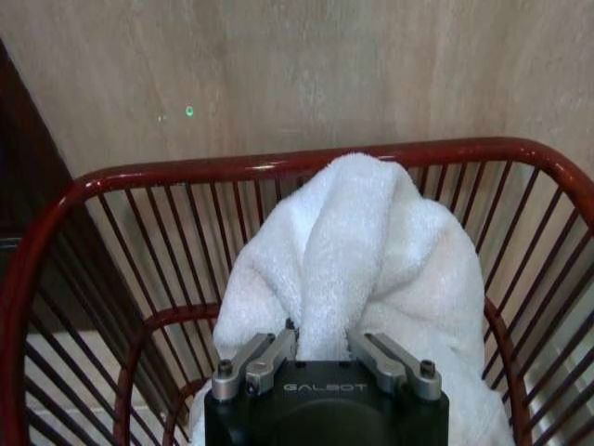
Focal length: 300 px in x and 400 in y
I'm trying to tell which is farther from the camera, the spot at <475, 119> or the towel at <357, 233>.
My answer is the spot at <475, 119>.
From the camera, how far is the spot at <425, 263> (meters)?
Somewhere near 0.210 metres.
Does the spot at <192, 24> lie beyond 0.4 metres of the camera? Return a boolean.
false
